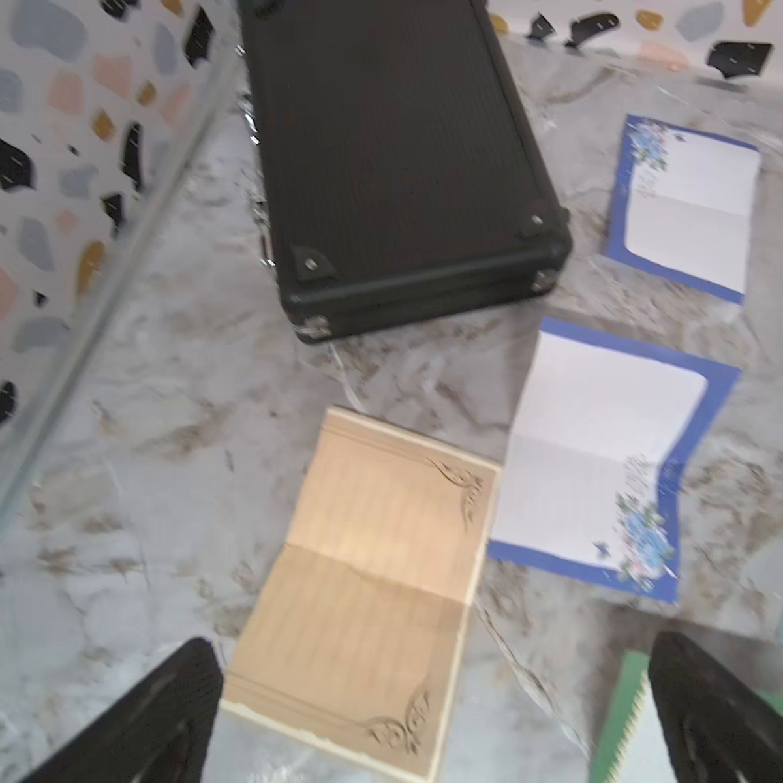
<question>Compute the lateral displacement of the tan letter paper at (380, 591) from the center of the fingertips. No need to be exact.</question>
<answer>left 4 cm</answer>
<question>Quick check: fingertips to the tan letter paper at (380, 591), along the approach axis, how far? No need to be exact.</question>
<answer>14 cm</answer>
